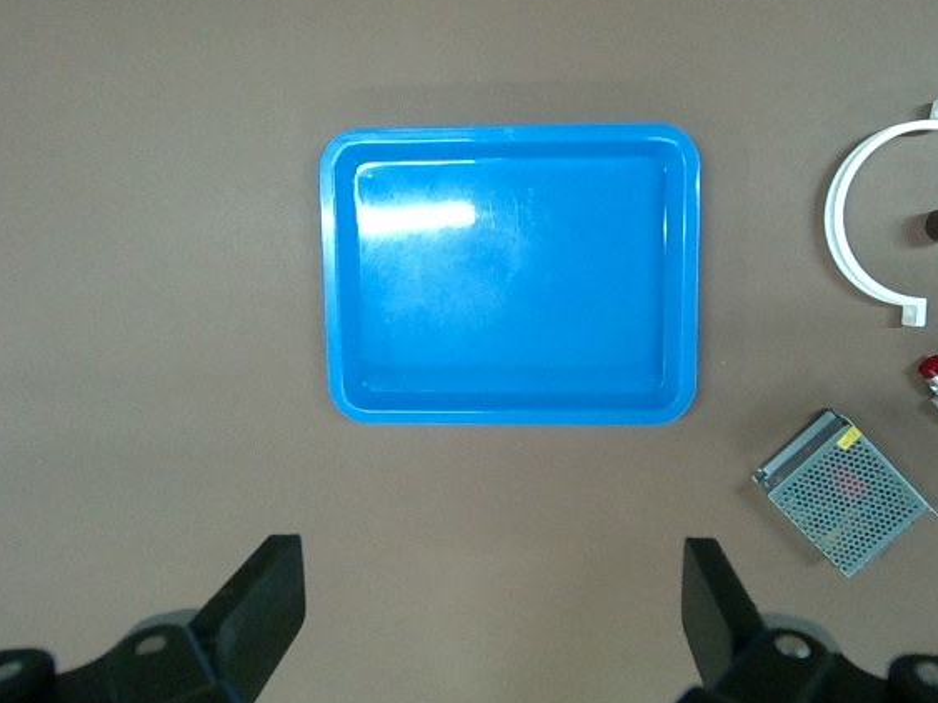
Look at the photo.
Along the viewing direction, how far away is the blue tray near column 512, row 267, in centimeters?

59.8 centimeters from the camera.

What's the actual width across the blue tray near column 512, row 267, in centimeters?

I'd put it at 33.2 centimeters.

